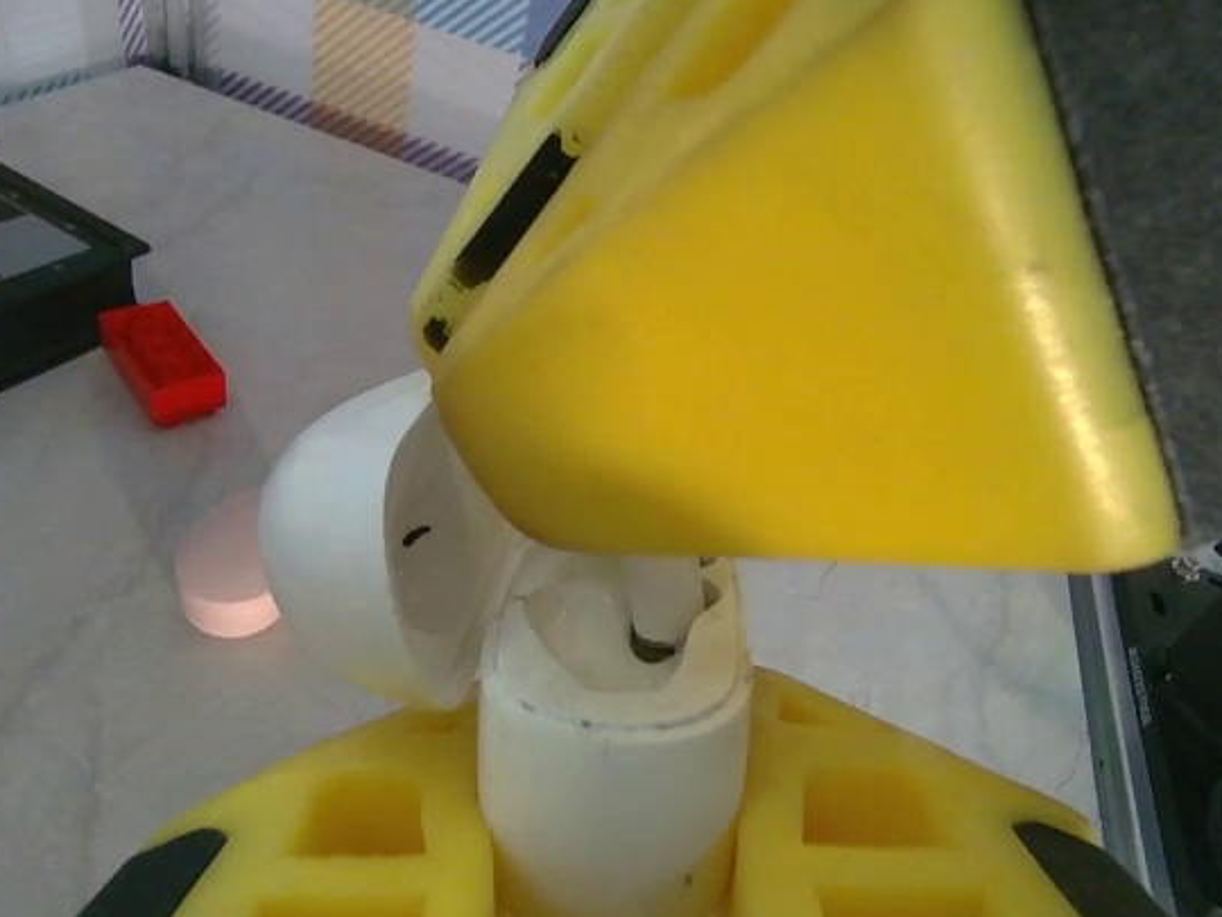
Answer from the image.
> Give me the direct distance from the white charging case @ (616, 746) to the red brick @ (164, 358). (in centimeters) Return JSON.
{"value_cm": 39}
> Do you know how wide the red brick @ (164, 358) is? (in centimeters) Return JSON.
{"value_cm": 4}
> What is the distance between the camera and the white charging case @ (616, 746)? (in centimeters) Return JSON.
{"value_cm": 6}
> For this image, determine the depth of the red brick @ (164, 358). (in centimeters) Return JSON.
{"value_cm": 39}
